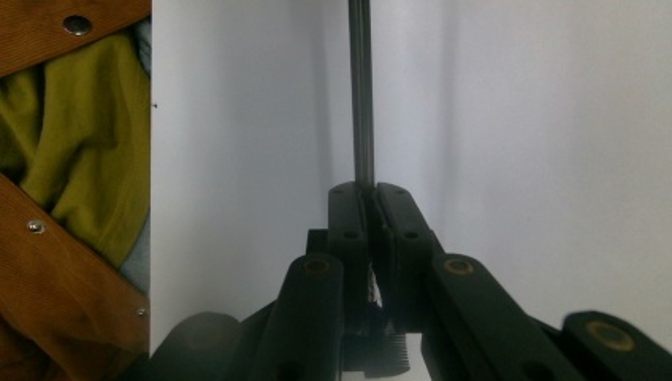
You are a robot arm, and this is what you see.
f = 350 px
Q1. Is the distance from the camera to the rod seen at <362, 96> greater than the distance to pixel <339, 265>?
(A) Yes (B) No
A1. A

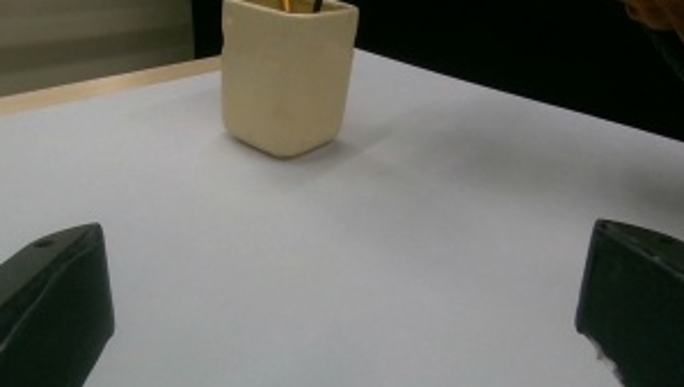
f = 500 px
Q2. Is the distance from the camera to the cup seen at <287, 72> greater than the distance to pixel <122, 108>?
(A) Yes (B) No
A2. B

